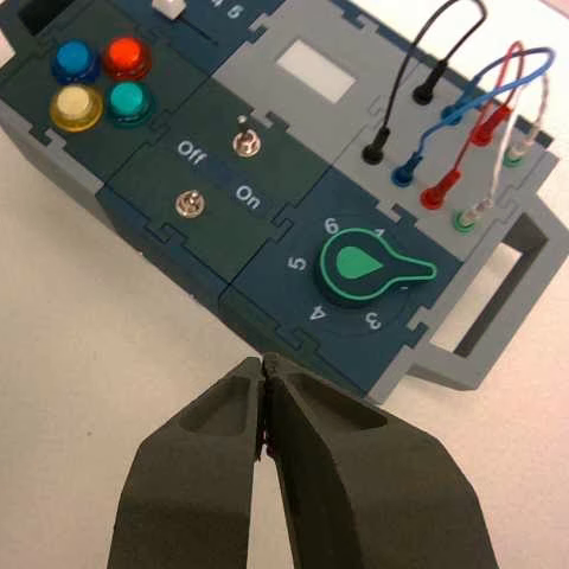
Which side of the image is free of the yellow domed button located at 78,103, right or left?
Right
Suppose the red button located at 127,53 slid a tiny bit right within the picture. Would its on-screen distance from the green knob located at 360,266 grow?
No
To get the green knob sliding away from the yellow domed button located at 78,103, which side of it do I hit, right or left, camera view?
Left
